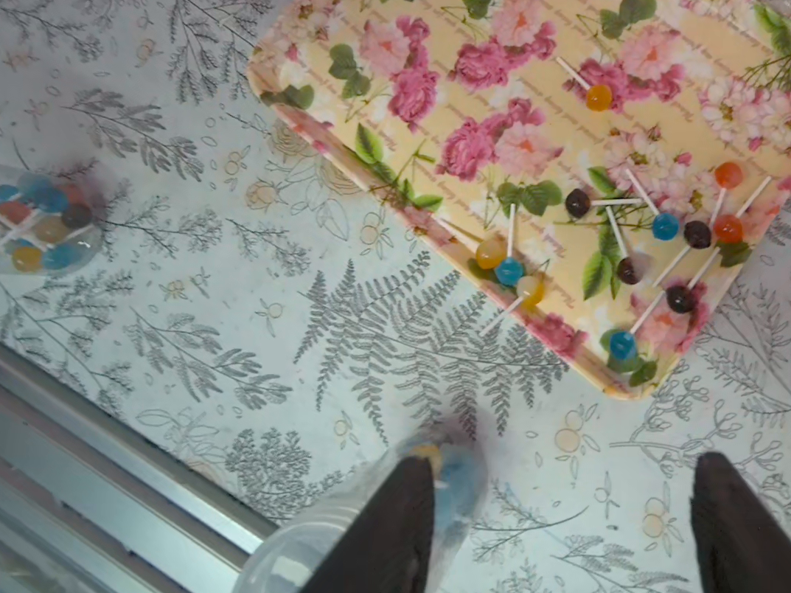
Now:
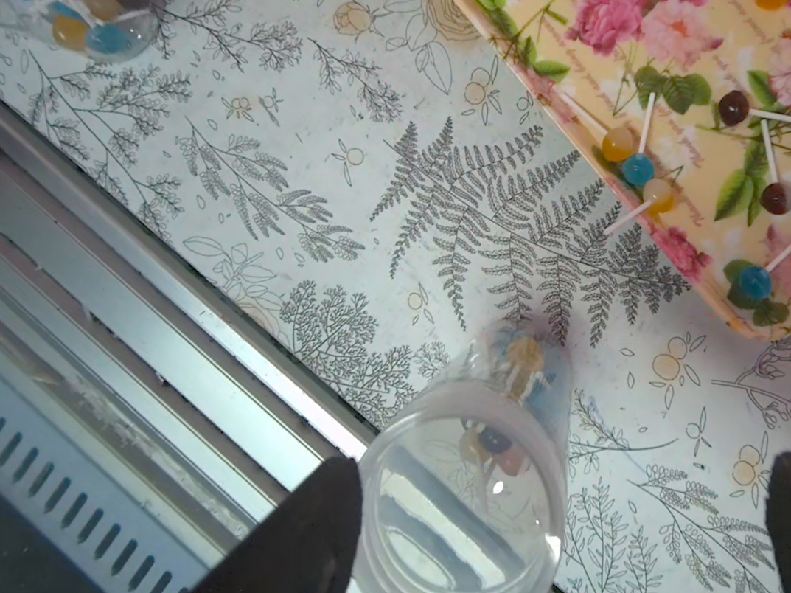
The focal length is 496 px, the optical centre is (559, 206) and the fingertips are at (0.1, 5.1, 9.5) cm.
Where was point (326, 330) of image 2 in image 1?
[266, 471]
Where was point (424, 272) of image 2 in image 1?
[346, 400]
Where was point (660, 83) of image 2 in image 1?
[519, 194]
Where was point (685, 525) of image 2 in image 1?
[610, 588]
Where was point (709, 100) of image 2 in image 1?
[560, 199]
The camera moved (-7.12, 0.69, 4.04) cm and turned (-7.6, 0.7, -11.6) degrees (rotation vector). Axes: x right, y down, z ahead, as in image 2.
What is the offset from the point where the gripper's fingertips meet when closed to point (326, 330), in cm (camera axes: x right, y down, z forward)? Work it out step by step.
Same point in image 1: (266, 471)
Lens distortion: small
With the camera's turn undone = (266, 471) rotated by (7.6, -0.7, 11.6) degrees = (234, 333)
Shift in x = 234 - 326 = -92 px
Pixels from centre = 234 - 559 = -325 px
Depth = (focal length * move right - pixels from centre * move ahead) / shift = (496 * (-7.12) - (-325) * 4.04) / (-92) = (-3531.52 - (-1313)) / (-92) = -2218.52 / (-92) = 24.1 cm
Right of the camera ~ -11.4 cm
Down from the camera ~ 5.6 cm
Offset = (right, down, depth) - fingertips = (-11.4, 5.6, 24.1) - (0.1, 5.1, 9.5) = (-11.5, 0.5, 14.6) cm
Would the fingertips close on that exact spot? no
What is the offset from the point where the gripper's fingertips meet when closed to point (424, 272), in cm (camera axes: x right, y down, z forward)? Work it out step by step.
Same point in image 1: (346, 400)
Lens distortion: small
With the camera's turn undone = (346, 400) rotated by (7.6, -0.7, 11.6) degrees = (319, 284)
Shift in x = 319 - 424 = -105 px
Pixels from centre = 319 - 559 = -240 px
Depth = (focal length * move right - pixels from centre * move ahead) / shift = (496 * (-7.12) - (-240) * 4.04) / (-105) = (-3531.52 - (-969.6)) / (-105) = -2561.92 / (-105) = 24.4 cm
Right of the camera ~ -6.6 cm
Down from the camera ~ 3.0 cm
Offset = (right, down, depth) - fingertips = (-6.6, 3.0, 24.4) - (0.1, 5.1, 9.5) = (-6.7, -2.1, 14.9) cm
Would the fingertips close on that exact spot? no
